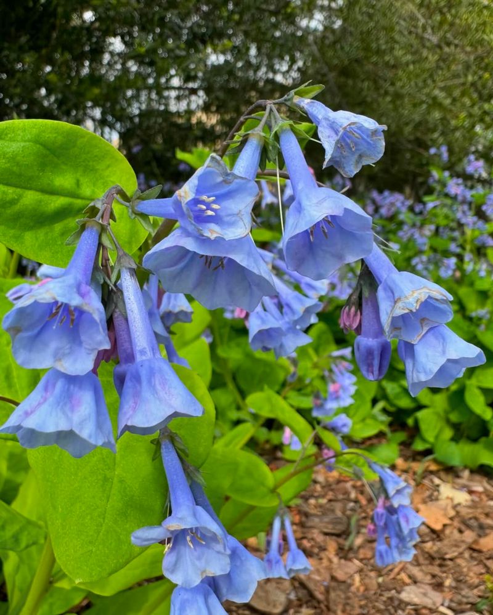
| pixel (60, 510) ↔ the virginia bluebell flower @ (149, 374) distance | 0.035 m. |
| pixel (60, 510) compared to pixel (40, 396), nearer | Pixel (40, 396). |
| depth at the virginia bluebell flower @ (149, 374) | 0.135 m. |
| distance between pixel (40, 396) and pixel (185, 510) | 0.032 m. |
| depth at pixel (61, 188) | 0.157 m. |
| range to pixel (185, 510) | 0.143 m. |
